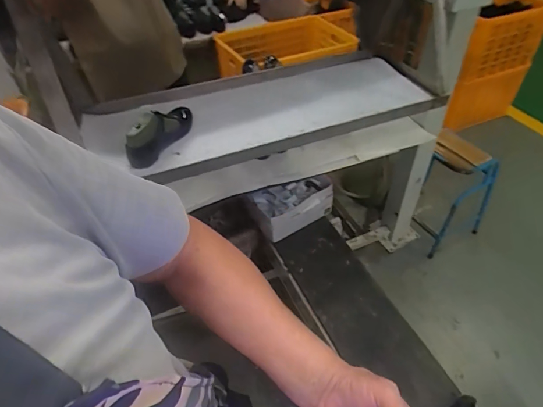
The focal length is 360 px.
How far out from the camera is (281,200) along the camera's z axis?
4.617 ft

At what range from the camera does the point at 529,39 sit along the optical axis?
2.180 m

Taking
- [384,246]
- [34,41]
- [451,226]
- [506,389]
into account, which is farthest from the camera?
[384,246]

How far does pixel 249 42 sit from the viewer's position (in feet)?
6.611

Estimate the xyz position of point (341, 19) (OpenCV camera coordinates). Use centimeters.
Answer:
(42.8, -112.0, 219.5)

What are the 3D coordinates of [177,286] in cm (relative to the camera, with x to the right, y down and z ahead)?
(-10.4, 9.3, 41.2)

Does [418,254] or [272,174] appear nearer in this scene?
[272,174]

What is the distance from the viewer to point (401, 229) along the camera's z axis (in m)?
1.813

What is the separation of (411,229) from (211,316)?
1.676 meters

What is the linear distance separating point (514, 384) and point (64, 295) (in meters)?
1.691

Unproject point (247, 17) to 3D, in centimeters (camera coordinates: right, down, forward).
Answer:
(-16.1, -126.7, 249.2)

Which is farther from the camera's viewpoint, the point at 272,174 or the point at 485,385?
the point at 485,385

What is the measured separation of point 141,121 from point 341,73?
584mm

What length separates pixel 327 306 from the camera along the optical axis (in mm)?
1272

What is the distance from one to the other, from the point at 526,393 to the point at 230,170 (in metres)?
1.409

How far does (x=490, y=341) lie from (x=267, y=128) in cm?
133.9

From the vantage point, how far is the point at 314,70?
3.370 ft

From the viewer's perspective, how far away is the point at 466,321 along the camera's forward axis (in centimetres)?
153.8

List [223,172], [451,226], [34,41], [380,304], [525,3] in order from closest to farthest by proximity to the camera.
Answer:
[34,41]
[223,172]
[380,304]
[451,226]
[525,3]

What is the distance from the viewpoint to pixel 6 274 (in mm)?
179

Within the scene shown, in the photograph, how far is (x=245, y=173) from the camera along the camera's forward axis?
109.3 centimetres

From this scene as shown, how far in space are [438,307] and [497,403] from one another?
0.400 metres

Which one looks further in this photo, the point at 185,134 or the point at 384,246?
the point at 384,246
